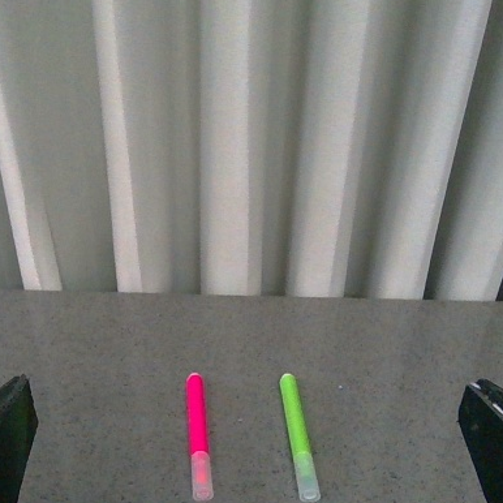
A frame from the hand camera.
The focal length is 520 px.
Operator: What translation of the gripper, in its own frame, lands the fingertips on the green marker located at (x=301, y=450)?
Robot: Right 7.6 cm, down 26.0 cm, forward 21.6 cm.
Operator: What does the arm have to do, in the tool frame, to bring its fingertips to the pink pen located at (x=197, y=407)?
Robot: Left 0.8 cm, down 26.1 cm, forward 26.6 cm.
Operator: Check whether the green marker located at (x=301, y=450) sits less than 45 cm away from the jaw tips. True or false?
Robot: True.
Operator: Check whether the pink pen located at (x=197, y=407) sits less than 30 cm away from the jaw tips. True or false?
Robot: False.
